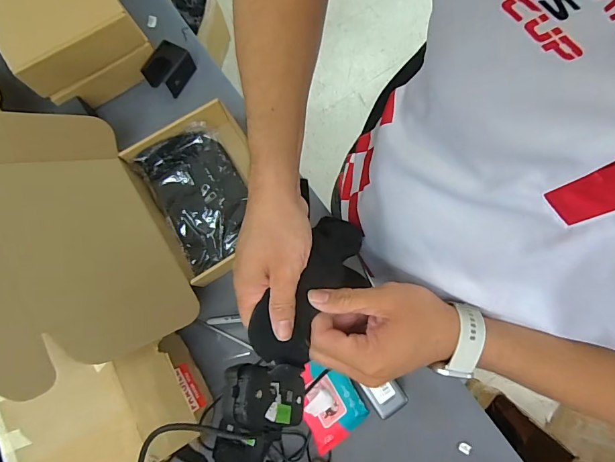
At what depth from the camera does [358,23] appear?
154.6 centimetres

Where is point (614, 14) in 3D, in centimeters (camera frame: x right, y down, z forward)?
(12.5, -8.8, 14.7)

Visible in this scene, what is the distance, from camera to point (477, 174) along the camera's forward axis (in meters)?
0.242

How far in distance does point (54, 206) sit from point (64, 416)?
0.941 ft

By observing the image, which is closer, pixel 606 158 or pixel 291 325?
pixel 606 158

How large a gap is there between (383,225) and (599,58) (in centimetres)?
21.6

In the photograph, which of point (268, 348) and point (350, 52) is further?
point (350, 52)

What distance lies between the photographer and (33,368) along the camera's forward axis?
434mm

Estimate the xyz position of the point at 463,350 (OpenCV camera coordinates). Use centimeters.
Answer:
(12.9, 9.8, 30.3)

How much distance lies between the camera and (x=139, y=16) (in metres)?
0.774

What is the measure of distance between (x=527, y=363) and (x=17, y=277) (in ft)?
1.891

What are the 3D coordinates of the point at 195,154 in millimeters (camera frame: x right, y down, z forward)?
(-210, -145, 718)

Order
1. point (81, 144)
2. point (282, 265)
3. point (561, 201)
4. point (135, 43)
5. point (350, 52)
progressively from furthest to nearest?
1. point (350, 52)
2. point (135, 43)
3. point (81, 144)
4. point (282, 265)
5. point (561, 201)

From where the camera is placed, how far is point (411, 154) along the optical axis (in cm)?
30.3

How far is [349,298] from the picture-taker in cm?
30.7

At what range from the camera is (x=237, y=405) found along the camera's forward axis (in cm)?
32.3

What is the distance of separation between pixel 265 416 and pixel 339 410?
11.34 inches

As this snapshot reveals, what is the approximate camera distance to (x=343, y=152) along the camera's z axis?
152.2 centimetres

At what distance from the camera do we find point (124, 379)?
19.15 inches

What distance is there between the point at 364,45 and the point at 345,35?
0.089 meters

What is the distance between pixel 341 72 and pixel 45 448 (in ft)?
4.994

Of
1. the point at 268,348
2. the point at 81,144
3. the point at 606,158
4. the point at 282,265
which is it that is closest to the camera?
the point at 606,158

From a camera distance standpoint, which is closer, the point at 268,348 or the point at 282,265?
the point at 282,265
